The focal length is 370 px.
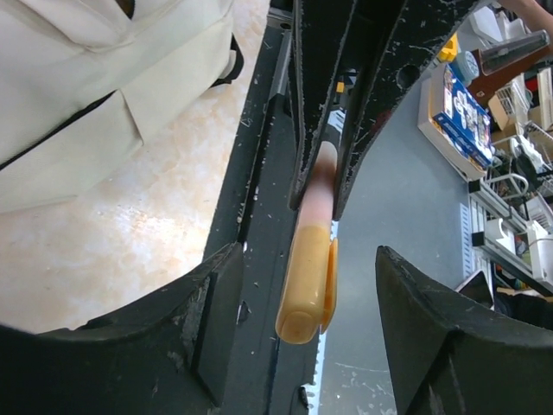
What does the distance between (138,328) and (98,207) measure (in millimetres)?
266

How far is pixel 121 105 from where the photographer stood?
28.7 centimetres

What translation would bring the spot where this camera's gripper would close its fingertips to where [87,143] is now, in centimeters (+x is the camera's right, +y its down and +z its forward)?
(-14.1, -6.3, 11.6)

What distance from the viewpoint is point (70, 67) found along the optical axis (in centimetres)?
24.2

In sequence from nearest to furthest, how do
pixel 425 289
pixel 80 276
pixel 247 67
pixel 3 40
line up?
pixel 425 289 → pixel 3 40 → pixel 80 276 → pixel 247 67

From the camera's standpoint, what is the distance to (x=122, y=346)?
57 millimetres

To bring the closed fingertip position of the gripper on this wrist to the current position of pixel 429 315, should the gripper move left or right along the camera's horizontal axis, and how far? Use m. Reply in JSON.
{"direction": "right", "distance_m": 0.021}

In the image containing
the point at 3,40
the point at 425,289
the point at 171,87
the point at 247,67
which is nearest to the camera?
the point at 425,289

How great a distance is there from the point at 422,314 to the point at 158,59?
0.308 meters

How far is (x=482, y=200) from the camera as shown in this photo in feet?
2.511

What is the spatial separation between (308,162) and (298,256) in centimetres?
4.7

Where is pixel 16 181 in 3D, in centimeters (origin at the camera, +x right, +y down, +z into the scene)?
(-14.9, -1.5, 22.6)

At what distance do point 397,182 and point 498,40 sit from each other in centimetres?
66.1

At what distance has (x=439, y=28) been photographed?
0.115 meters

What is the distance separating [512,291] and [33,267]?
0.873 metres

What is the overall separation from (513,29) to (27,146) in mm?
1337

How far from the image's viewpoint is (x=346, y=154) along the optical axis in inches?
6.23

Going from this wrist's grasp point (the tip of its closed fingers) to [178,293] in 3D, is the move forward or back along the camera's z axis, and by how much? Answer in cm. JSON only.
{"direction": "back", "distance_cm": 5.3}

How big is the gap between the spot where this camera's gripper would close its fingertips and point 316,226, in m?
0.013

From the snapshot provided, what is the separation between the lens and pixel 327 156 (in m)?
0.181

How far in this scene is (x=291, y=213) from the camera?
43.5cm

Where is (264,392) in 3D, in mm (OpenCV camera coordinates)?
(-10, 175, 355)

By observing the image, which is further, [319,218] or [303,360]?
[303,360]

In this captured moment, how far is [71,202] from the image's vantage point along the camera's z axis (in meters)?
0.298

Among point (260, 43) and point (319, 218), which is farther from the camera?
point (260, 43)

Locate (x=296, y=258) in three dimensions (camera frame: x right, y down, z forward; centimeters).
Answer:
(0.8, 1.9, 13.5)

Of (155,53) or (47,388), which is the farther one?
(155,53)
